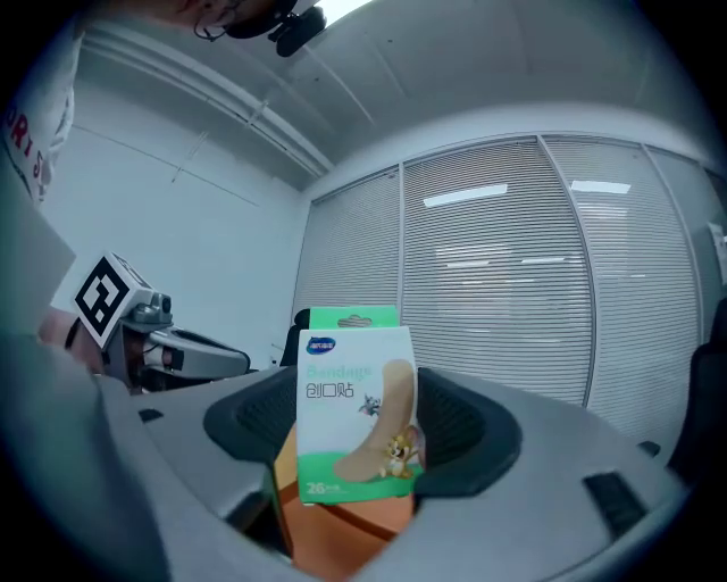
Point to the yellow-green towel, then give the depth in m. not found
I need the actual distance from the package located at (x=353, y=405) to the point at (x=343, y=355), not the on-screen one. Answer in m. roughly 0.021 meters
